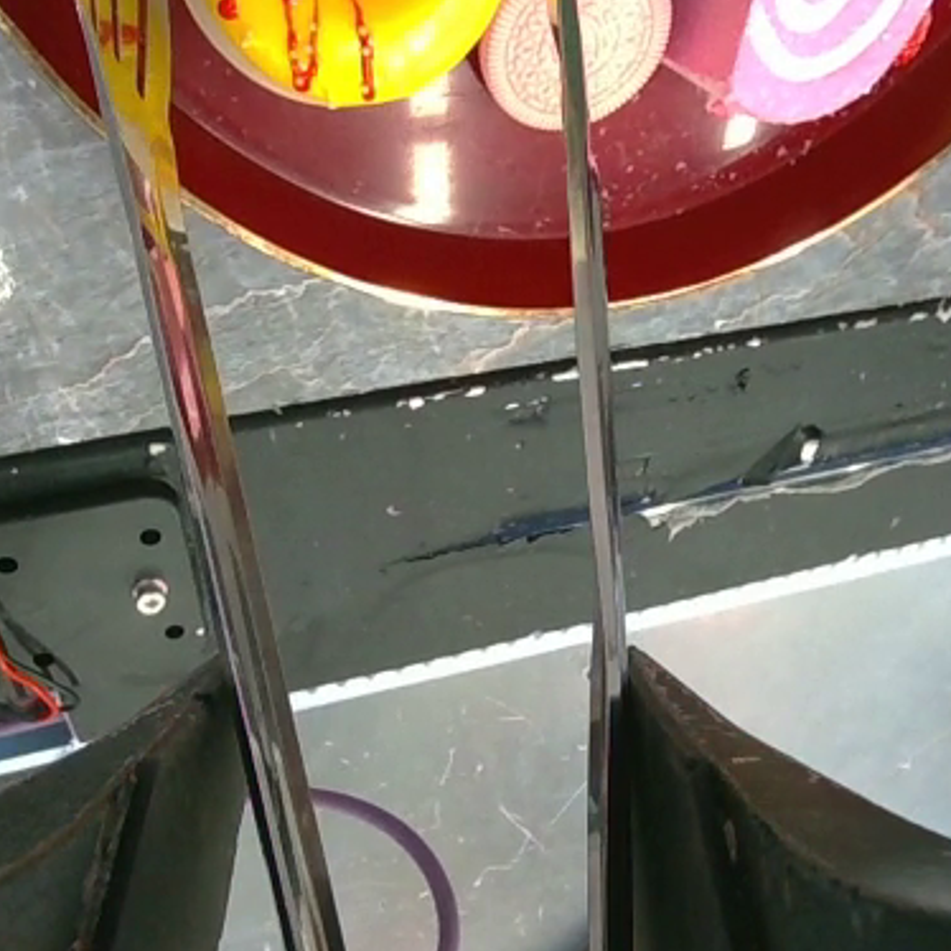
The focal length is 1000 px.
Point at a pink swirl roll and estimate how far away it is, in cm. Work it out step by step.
Position in the image: (840, 1)
Edges: (675, 21), (921, 21)
Size in the image = 921 - 675 = 246 px
True size: about 5.5 cm
Distance = focal length * true size / size in the image = 1000 * 5.5 / 246 = 22.4 cm
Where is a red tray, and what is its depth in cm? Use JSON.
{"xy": [428, 197], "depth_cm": 25.3}
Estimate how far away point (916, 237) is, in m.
0.32
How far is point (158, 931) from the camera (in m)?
0.10
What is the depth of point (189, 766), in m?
0.11
